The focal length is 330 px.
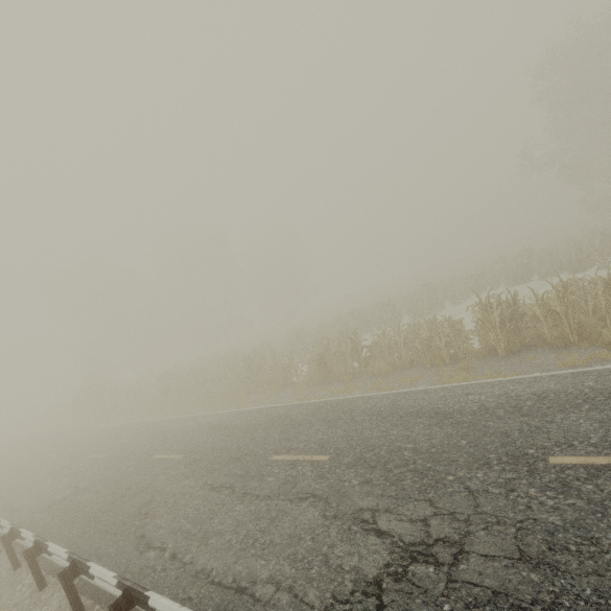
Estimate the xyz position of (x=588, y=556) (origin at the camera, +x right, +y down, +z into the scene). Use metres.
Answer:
(2.97, 2.64, 3.36)

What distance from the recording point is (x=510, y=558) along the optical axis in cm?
365

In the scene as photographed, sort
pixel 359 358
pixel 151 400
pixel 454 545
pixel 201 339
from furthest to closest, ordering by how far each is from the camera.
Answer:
pixel 201 339 → pixel 151 400 → pixel 359 358 → pixel 454 545

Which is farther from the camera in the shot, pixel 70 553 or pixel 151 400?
pixel 151 400

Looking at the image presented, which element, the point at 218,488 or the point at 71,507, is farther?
the point at 71,507

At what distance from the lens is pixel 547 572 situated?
11.0ft

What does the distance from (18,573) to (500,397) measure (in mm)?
11724

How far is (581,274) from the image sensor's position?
60.9 ft

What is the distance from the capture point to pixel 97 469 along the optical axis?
41.4 feet

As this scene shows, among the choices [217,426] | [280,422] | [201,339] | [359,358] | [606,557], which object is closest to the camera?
[606,557]

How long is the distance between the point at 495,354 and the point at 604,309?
3330 millimetres

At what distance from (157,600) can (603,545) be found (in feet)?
16.7

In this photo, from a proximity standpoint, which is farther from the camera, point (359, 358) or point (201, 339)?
point (201, 339)

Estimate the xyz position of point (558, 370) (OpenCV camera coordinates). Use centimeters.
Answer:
(617, 160, 795)

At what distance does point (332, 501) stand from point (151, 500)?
17.4 ft

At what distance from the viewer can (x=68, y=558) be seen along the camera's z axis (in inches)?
234

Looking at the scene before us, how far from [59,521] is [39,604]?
3.52 metres

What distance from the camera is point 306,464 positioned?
734cm

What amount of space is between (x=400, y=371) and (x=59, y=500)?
1224cm

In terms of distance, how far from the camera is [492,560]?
3701 millimetres

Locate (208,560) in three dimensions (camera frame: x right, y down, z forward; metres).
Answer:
(-1.62, 4.27, 5.51)

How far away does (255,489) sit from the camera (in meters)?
7.09

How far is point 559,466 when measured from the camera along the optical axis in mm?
4649
